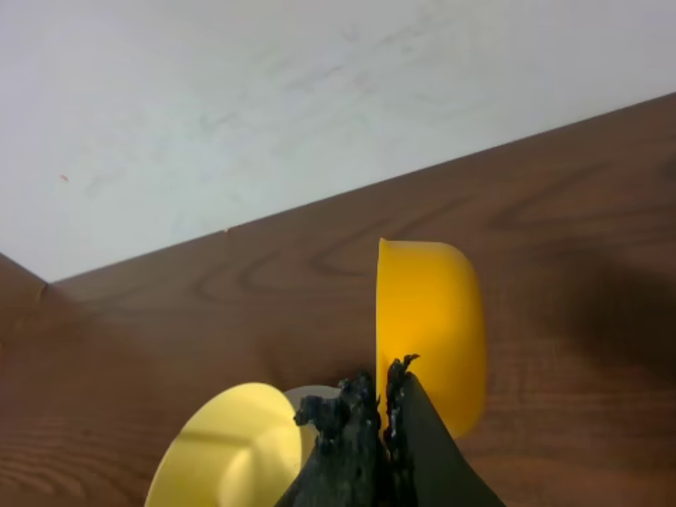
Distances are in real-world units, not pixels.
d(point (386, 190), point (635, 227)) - 0.26 meters
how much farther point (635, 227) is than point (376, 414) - 0.23 meters
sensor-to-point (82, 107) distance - 0.56 meters
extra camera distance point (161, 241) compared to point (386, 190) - 0.22 meters
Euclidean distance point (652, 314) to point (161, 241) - 0.66 meters
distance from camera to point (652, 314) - 0.27 meters
